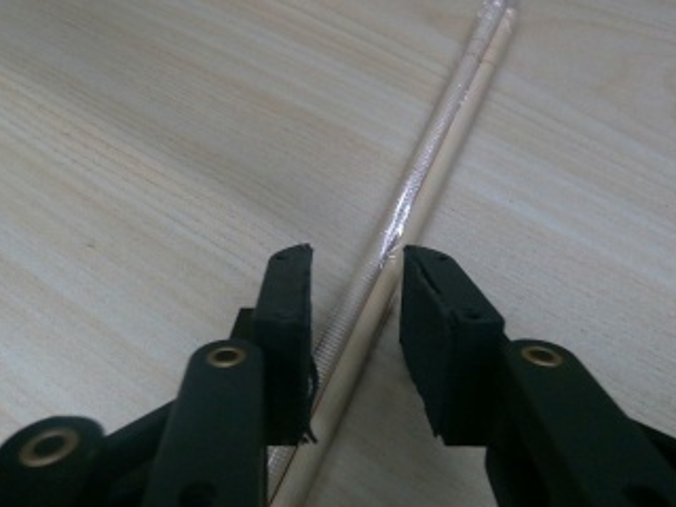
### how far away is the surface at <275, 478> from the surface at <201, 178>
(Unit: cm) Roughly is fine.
8 cm

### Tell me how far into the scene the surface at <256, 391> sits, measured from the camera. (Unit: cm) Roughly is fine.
6 cm

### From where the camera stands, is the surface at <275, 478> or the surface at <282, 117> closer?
the surface at <275, 478>

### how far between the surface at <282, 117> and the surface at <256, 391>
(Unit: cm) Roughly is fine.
9 cm

